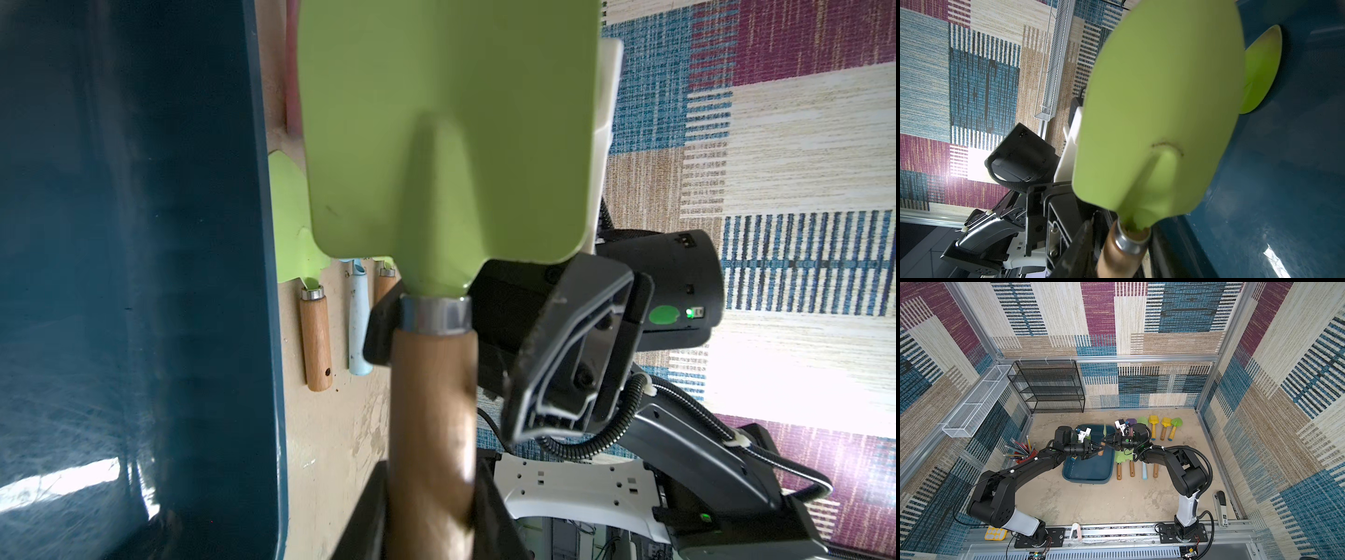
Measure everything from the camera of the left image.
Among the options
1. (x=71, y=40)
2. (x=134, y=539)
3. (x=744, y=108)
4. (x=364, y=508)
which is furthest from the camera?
(x=744, y=108)

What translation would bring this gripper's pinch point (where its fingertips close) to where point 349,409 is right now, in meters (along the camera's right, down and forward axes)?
(-0.092, 0.091, 0.245)

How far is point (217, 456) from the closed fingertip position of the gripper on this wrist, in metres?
0.147

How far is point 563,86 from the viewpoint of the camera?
0.066 meters

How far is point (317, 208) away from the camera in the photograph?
8.6 cm

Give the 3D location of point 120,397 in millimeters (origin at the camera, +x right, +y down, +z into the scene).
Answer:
(-157, 59, 157)

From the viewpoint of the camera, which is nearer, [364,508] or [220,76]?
[364,508]

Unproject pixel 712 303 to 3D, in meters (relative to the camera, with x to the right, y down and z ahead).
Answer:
(0.158, 0.017, 0.177)

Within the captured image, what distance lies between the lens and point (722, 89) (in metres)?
0.502

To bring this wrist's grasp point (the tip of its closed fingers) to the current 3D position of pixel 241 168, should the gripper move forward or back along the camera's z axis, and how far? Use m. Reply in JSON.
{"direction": "forward", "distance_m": 0.056}

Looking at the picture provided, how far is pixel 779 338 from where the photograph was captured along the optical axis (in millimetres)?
527

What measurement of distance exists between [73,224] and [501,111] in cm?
19.1

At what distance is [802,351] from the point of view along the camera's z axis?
0.520 metres

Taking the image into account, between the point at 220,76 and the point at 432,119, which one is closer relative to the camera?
the point at 432,119

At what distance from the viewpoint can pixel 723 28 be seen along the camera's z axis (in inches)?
19.34

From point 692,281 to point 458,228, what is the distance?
0.570ft

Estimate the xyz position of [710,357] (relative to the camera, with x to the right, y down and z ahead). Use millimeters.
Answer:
(499, 145, 562)

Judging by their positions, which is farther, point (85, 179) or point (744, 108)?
point (744, 108)

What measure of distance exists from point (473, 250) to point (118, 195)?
183 mm

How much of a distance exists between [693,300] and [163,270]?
0.291 meters

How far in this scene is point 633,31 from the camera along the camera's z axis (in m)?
0.526

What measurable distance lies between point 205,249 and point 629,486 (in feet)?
1.502

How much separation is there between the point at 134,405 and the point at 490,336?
186 mm

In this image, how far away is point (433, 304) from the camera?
0.075m

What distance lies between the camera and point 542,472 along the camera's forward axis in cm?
40.6

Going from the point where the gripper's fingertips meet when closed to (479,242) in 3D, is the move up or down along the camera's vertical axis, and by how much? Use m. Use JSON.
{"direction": "up", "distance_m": 0.057}

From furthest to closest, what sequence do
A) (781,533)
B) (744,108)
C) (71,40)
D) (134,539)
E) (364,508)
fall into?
(744,108)
(781,533)
(134,539)
(71,40)
(364,508)
